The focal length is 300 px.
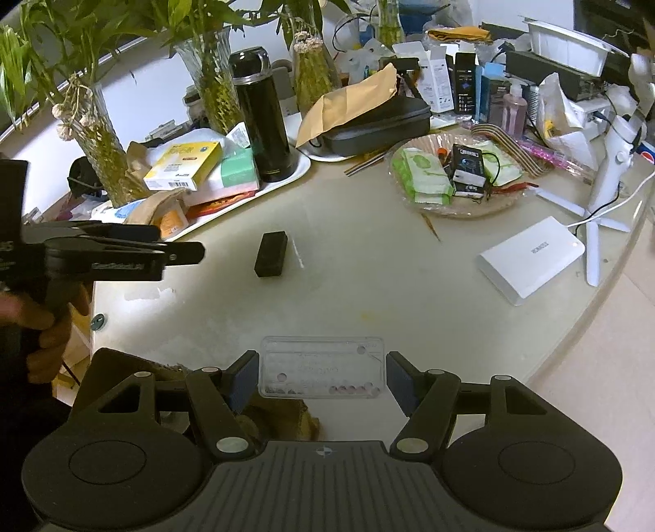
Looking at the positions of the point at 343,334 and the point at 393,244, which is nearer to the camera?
the point at 343,334

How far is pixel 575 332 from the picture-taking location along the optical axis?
0.262 m

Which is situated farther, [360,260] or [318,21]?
[318,21]

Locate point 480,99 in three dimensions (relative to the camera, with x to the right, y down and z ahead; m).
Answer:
(0.349, -0.413, 0.531)

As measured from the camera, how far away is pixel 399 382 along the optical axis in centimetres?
10.6

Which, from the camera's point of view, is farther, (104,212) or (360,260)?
(104,212)

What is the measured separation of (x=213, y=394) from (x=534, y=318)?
33.6 cm

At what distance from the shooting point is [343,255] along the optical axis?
38.6 centimetres

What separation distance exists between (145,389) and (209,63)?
1.897 feet

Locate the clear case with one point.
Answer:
(321, 373)

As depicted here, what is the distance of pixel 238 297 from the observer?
37.1cm

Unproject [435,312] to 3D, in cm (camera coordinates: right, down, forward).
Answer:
(11.9, 3.1, 31.3)

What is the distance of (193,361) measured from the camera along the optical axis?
32.0 cm

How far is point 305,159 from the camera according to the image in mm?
527

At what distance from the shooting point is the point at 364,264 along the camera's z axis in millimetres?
373

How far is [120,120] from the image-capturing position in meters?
0.785

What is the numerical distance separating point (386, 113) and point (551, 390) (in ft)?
1.576

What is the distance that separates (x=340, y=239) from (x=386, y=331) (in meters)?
0.151
